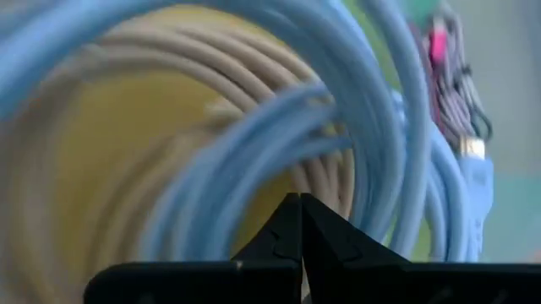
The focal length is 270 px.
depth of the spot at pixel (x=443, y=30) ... 19 cm
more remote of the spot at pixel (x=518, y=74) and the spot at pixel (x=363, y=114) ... The spot at pixel (x=518, y=74)
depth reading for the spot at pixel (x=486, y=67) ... 29 cm
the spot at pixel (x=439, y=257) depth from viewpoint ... 12 cm
